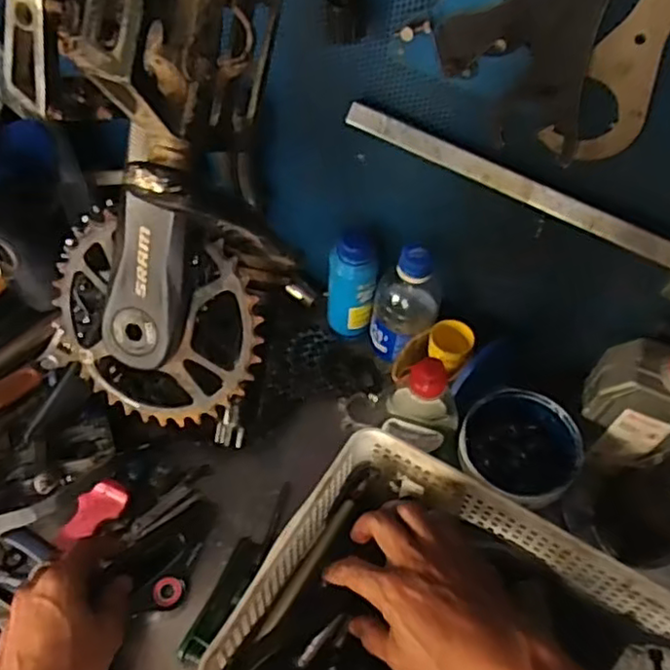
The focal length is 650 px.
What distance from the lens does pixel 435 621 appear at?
43.0cm

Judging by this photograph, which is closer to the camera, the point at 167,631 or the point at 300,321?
the point at 167,631

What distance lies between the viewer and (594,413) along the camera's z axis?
1.873 ft

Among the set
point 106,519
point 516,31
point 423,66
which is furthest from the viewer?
point 106,519

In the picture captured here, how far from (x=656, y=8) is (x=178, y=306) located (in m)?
0.329

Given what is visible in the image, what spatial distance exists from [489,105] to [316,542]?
384mm

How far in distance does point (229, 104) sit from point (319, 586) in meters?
0.384

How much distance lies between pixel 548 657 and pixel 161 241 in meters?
0.345

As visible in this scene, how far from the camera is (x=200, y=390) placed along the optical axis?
40.7 cm

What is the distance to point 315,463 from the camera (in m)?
0.632

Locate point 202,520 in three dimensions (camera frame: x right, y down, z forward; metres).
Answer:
(-0.117, 0.164, 0.576)

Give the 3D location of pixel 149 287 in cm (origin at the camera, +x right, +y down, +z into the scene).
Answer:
(-10.4, -2.7, 36.6)

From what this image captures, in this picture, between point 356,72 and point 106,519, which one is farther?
point 106,519

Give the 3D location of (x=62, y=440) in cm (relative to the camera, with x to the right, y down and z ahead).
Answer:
(-23.9, 9.3, 57.4)

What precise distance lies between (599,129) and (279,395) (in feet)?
1.188

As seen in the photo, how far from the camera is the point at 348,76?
516mm

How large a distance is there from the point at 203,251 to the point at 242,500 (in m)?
0.306

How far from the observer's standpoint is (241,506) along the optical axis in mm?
605

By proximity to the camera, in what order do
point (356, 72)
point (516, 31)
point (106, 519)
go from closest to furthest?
1. point (516, 31)
2. point (356, 72)
3. point (106, 519)

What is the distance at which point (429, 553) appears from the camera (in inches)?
18.40

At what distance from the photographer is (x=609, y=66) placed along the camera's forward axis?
41.9 centimetres

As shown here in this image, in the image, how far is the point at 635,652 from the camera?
54.7 cm

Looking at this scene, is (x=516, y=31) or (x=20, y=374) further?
(x=20, y=374)
